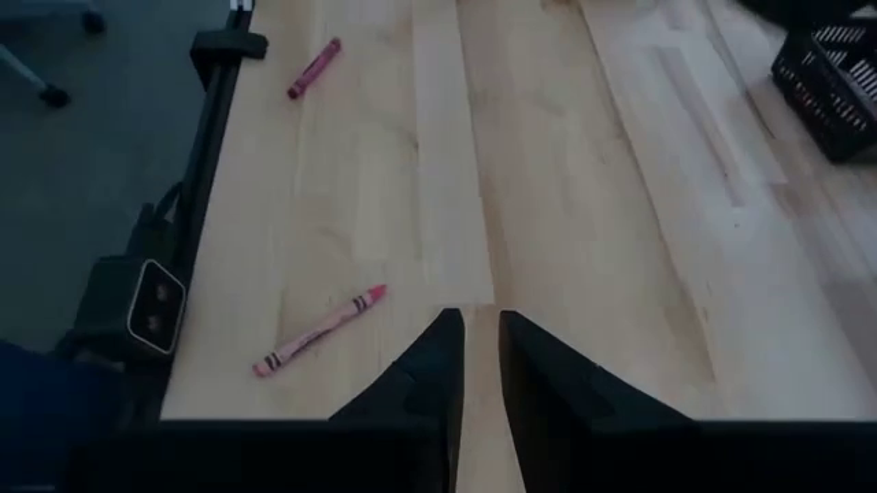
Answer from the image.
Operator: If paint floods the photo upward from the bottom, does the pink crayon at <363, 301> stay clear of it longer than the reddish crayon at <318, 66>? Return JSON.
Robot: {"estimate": "no"}
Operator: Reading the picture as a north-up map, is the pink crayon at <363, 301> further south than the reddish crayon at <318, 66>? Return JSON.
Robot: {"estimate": "yes"}
